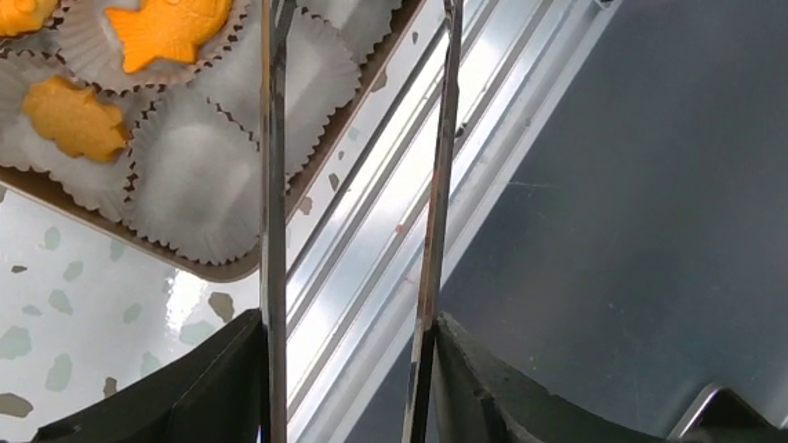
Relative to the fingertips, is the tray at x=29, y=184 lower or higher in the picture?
The tray at x=29, y=184 is higher in the picture.
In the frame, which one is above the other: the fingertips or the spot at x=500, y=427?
The fingertips appear above the spot at x=500, y=427 in the frame.
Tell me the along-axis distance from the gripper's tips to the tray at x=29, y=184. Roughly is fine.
7 centimetres ahead.
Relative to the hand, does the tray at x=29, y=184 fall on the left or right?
Left for the tray at x=29, y=184.
